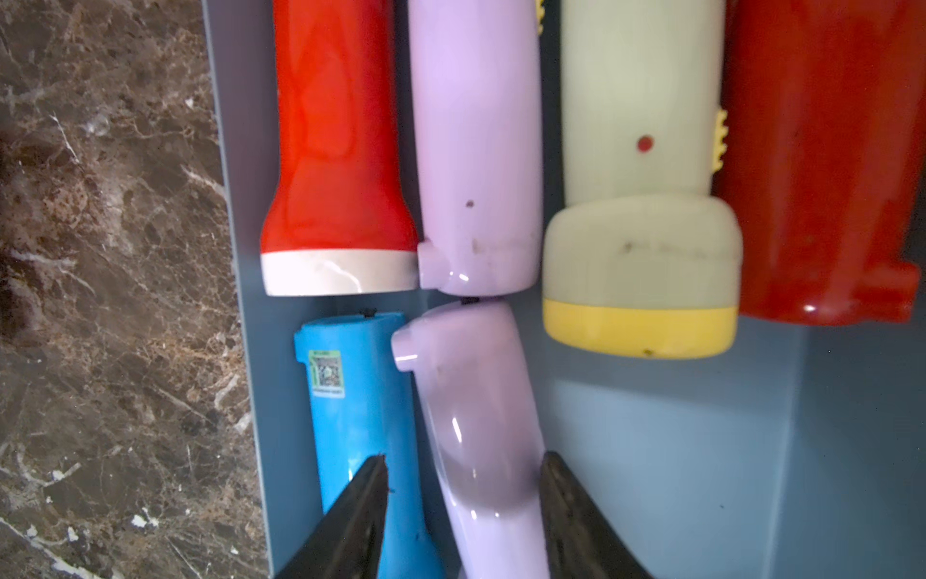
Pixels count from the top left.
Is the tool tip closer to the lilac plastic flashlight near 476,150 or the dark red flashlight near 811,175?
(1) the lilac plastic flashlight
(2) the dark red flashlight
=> 1
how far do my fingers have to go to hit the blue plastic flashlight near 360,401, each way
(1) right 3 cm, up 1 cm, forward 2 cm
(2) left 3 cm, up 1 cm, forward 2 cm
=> 2
